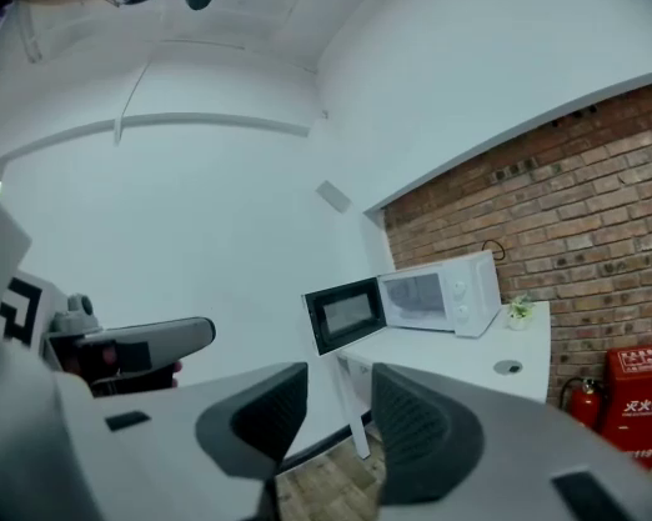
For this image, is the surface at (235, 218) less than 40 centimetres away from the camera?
nope

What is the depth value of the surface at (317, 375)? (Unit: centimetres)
92.1 centimetres

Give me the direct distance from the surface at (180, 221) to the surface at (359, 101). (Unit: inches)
49.0 inches

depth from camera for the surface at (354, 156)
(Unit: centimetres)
112.9 centimetres

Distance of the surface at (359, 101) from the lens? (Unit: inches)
39.5 inches

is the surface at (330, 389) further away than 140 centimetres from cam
nope

